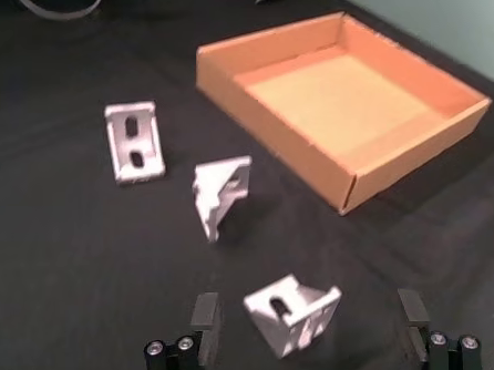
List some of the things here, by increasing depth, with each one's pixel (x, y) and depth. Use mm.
silver metal bracket: [289, 315]; 252 mm
silver metal bracket: [216, 186]; 284 mm
silver metal bracket: [133, 135]; 342 mm
brown cardboard box: [350, 110]; 433 mm

